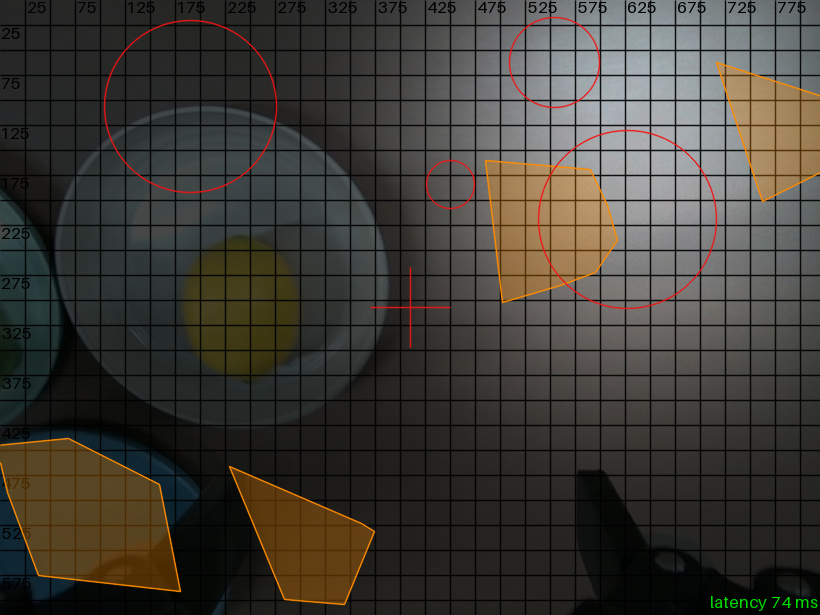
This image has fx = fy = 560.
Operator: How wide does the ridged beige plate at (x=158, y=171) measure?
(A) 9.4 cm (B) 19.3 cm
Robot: (B)
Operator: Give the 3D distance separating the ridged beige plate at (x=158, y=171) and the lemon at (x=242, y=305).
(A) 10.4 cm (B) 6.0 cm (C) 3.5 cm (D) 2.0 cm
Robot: (A)
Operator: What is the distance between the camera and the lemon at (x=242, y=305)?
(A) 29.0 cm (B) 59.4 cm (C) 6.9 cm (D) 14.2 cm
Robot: (A)
